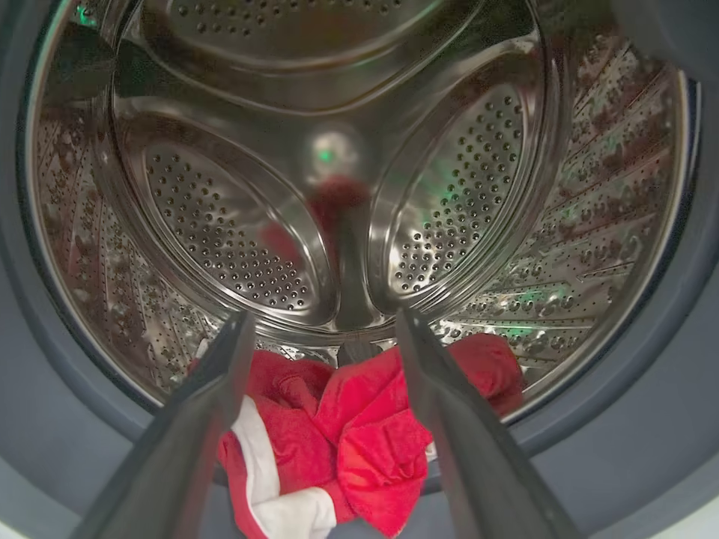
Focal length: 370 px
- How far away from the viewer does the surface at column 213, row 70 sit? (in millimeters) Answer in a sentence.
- From the viewpoint of this photo, the surface at column 213, row 70 is 330 mm away.
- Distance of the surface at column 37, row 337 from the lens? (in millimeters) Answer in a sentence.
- From the lens, the surface at column 37, row 337 is about 144 mm away.
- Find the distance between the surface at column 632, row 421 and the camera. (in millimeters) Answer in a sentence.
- The camera sees the surface at column 632, row 421 at a depth of 176 mm.
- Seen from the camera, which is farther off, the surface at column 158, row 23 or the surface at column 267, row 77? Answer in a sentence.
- Looking at the surface at column 158, row 23 and the surface at column 267, row 77, the one further back is the surface at column 267, row 77.
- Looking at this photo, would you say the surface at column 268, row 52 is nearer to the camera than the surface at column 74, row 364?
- no
